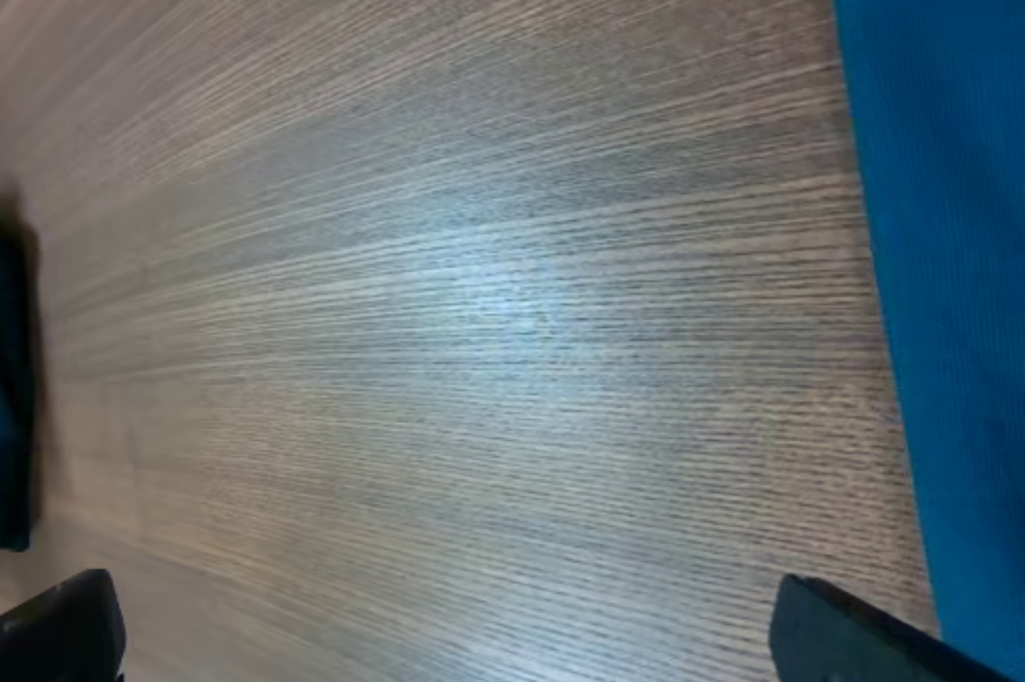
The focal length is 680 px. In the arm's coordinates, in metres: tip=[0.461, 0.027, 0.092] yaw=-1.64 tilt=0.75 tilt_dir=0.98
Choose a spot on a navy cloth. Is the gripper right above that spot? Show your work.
Navy cloth: pixel (992, 65)
Where the gripper would land: (714, 469)
Gap right in the image ≈ 0.053 m
Gap up in the image ≈ 0.087 m
Image right, in the arm's axes = (cos(yaw), sin(yaw)) = (cos(-1.64), sin(-1.64)) = (-0.069, -0.998)
Image up, in the arm's axes = (-sin(yaw), cos(yaw)) = (0.998, -0.069)
Move = gap right × image right + gap up × image up = 0.053 × (-0.069, -0.998) + 0.087 × (0.998, -0.069) = (0.083, -0.059) m
New position = tip + move = (0.461, 0.027) + (0.083, -0.059) = (0.544, -0.032) m
Length of the move = √(0.083² + (-0.059)²) = 0.102 m
Lined up (within 0.02 m)? 0.102 ≥ 0.02, so no
